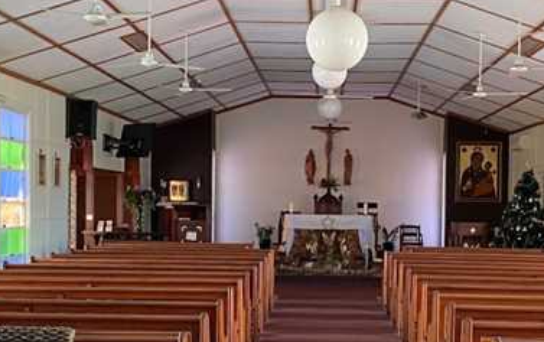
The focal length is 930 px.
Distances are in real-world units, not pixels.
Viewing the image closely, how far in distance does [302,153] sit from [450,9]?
9.45 m

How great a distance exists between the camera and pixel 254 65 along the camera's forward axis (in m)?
16.4

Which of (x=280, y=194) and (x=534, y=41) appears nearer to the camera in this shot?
(x=534, y=41)

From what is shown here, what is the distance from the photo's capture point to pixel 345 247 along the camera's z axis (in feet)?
57.0

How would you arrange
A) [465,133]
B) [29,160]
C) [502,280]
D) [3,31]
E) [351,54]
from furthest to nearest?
[465,133]
[29,160]
[3,31]
[502,280]
[351,54]

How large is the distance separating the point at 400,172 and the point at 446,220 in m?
1.45

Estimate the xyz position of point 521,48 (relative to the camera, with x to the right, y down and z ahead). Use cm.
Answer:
(322, -158, 1205)

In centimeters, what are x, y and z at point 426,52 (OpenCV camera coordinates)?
(236, -180, 1431)

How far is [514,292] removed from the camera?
6.68 meters

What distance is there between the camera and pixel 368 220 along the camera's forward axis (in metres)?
17.3

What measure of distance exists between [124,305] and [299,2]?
6.64 m

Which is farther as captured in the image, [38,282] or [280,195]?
[280,195]

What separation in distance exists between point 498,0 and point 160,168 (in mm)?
11331

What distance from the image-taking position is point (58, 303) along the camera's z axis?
5.34 metres

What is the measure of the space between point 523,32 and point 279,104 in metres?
9.74

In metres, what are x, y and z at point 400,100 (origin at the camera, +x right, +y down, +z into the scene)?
(2.78, -1.52, 20.17)

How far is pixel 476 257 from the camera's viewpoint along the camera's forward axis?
10.8m

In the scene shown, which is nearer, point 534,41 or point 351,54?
point 351,54

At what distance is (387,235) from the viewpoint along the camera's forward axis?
65.1 feet

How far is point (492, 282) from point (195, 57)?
770 centimetres

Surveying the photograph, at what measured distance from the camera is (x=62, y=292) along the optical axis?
6227 mm

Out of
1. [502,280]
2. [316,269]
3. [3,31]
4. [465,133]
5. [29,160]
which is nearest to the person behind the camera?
[502,280]

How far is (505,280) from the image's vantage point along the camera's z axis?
7818 mm
